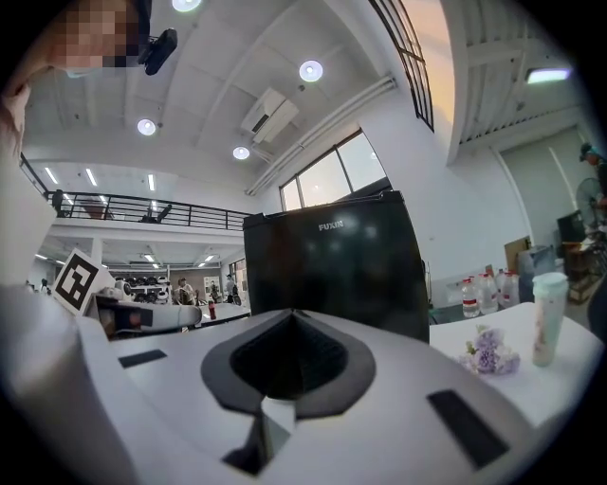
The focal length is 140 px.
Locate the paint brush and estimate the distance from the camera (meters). not in view
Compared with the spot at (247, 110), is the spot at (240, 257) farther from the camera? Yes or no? yes
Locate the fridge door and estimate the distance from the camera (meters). (332, 270), 0.3 meters
